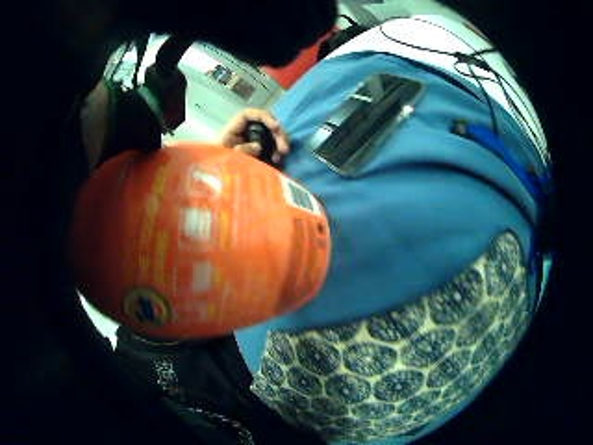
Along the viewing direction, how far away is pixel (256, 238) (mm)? 61 mm
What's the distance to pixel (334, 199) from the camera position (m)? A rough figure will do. 0.12 m
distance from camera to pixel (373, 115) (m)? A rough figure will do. 0.11 m
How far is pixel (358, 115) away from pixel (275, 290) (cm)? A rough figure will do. 17 cm
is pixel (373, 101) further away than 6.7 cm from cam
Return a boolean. True
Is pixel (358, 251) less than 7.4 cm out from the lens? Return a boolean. False
